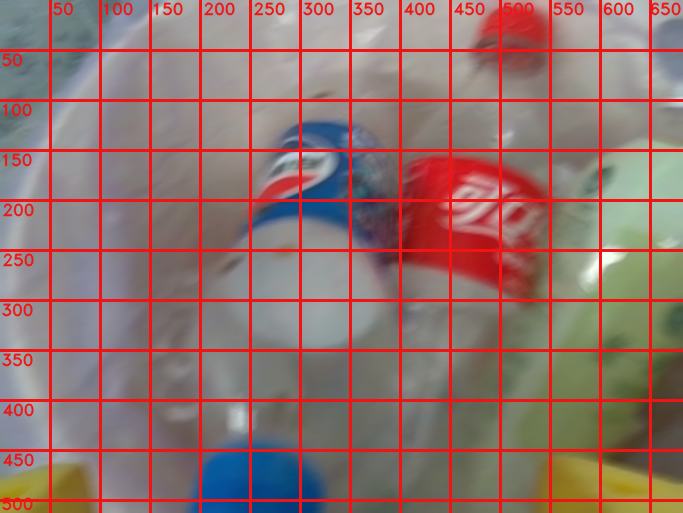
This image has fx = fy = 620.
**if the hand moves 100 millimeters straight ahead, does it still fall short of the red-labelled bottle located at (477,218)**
yep

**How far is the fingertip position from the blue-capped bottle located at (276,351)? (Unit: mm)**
Around 78 millimeters to the blue-capped bottle located at (276,351).

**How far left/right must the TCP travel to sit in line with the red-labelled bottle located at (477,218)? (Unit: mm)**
Maybe 61 millimeters to the right.

